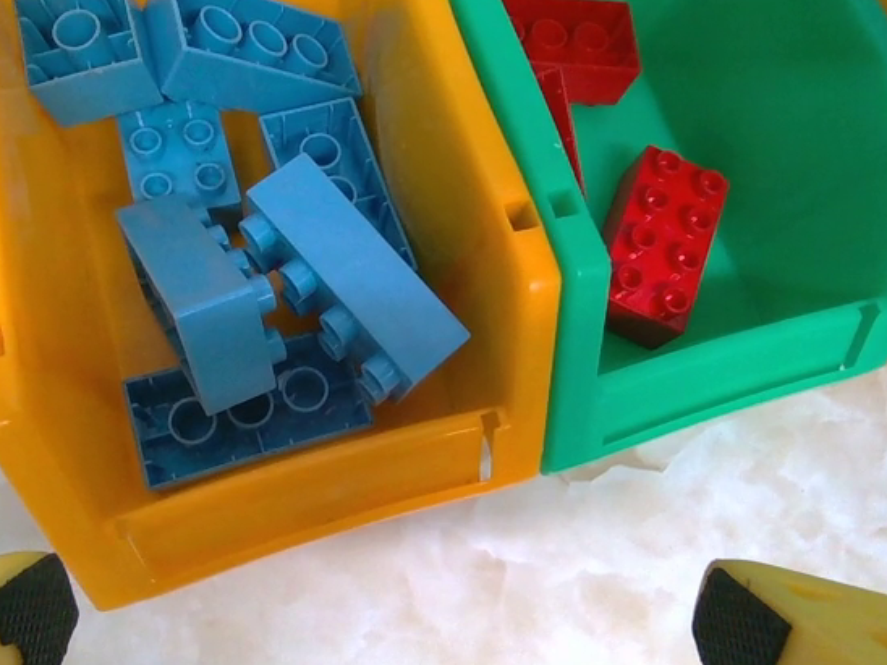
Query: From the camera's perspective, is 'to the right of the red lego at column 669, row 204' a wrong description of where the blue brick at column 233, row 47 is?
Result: yes
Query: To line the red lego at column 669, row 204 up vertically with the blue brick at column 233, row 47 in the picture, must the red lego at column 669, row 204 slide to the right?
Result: no
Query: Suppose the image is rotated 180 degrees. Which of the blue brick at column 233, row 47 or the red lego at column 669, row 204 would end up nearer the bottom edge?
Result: the blue brick
